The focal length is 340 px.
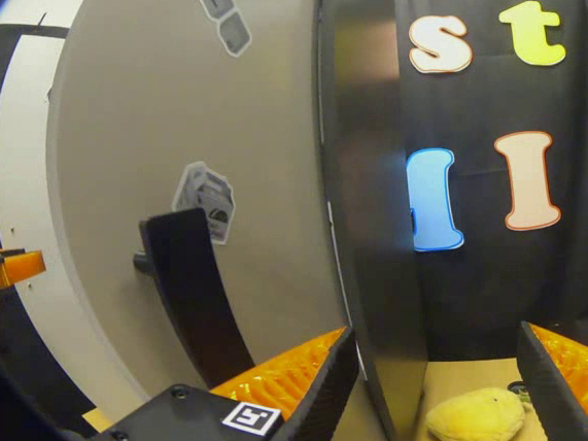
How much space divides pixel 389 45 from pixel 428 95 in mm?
420

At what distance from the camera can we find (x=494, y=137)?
75.2cm

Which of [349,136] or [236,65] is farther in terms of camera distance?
[349,136]

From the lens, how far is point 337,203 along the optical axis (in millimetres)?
309

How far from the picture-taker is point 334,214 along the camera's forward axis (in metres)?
0.31

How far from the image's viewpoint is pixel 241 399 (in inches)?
3.80

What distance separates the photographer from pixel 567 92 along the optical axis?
0.63 m

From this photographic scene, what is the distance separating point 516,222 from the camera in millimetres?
755

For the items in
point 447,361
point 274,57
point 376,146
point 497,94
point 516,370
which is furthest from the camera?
point 447,361

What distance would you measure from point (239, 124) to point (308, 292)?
0.16 meters

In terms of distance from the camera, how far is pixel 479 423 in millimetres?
402

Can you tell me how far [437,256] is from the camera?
0.84 m

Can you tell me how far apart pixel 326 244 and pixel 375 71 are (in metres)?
0.28

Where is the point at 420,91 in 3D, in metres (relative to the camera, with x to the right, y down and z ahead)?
(0.336, -0.421, 0.816)

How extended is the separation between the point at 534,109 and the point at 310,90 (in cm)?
79.6

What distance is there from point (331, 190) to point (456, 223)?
65.0 centimetres

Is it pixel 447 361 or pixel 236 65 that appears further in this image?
pixel 447 361

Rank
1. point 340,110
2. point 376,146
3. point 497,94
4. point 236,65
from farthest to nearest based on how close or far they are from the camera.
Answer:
point 497,94, point 376,146, point 340,110, point 236,65

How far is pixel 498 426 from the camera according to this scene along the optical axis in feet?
1.26

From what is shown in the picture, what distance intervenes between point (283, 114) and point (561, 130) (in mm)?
874

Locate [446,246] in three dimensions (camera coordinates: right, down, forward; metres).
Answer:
(0.400, 0.085, 0.804)

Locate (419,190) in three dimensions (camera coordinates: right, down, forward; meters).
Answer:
(0.332, -0.092, 0.822)

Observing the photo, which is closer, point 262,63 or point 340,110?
point 262,63
